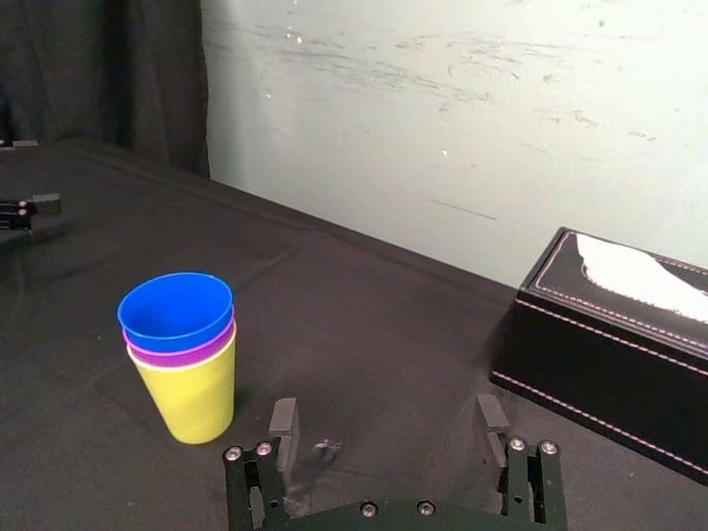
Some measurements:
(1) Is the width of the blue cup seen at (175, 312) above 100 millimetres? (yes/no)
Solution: No
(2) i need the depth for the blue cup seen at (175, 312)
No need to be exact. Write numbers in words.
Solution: Two hundred eighty-eight millimetres
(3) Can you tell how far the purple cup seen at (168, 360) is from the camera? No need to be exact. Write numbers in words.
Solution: Two hundred forty-one millimetres
